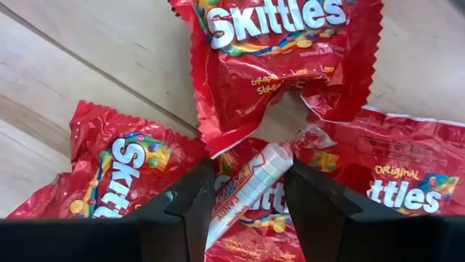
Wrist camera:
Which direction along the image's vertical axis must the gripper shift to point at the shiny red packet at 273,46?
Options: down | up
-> up
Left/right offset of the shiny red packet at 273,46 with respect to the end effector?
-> 0.5 centimeters right
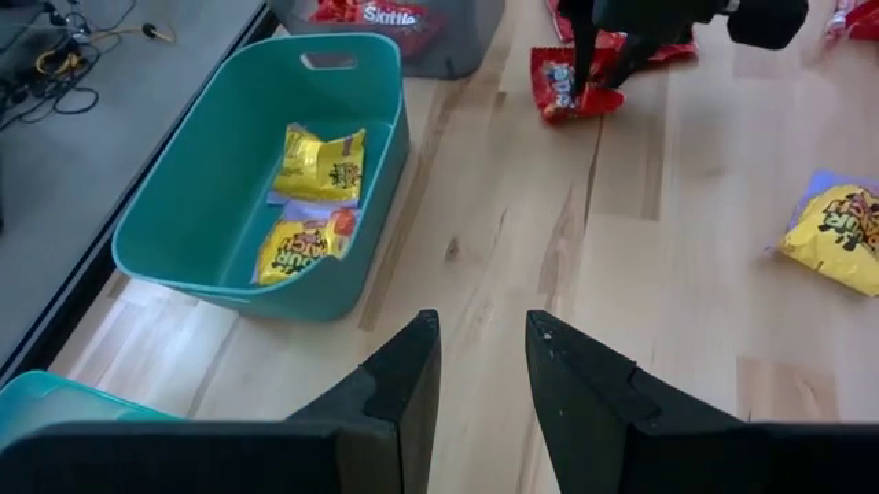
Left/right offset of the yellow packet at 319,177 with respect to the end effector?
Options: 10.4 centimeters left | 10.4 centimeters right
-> 10.4 centimeters left
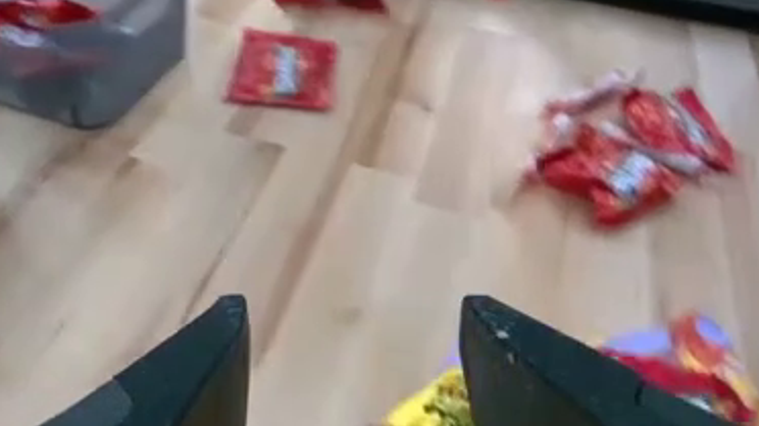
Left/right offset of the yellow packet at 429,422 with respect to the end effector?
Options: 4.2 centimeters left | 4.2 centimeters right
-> 4.2 centimeters right
